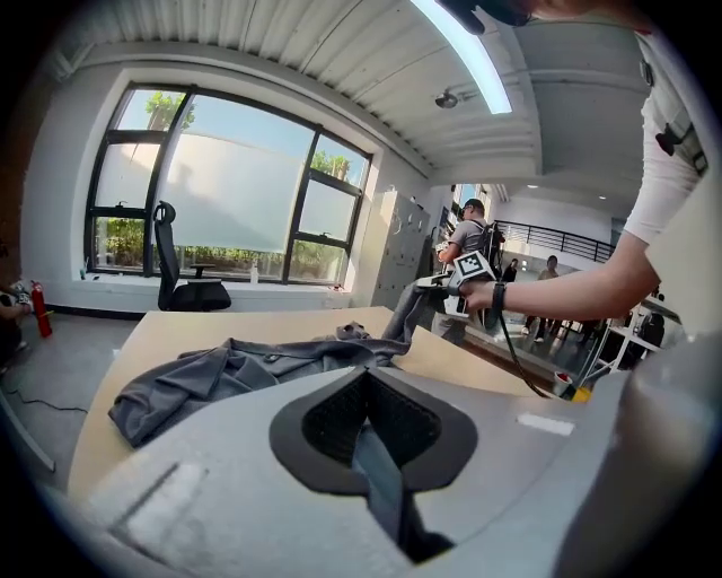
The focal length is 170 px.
the camera and the shirt at pixel <227, 374> less than 0.1 m apart? No.
Let me know whether point <371, 158> is farther from the camera than 4 m. No.
Give me the depth of point <491, 358>. (in m) 1.77
